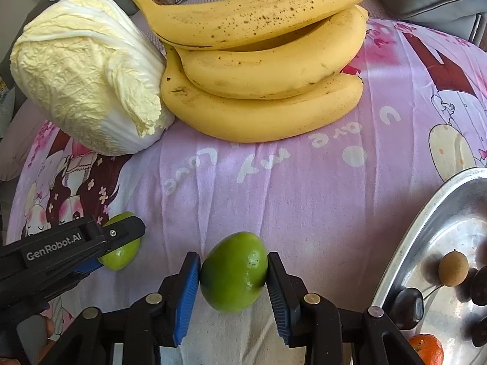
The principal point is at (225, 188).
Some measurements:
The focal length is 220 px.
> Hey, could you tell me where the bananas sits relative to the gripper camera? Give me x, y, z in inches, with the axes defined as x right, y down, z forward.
0.8, -3.4, 4.8
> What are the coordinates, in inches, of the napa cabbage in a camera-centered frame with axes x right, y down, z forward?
-3.5, -3.1, 3.7
